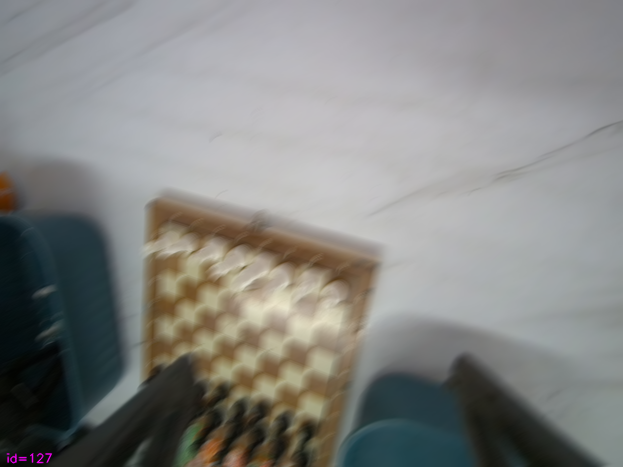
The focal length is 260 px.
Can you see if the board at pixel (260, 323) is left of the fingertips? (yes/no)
Yes.

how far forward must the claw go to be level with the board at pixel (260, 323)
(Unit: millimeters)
132 millimetres.

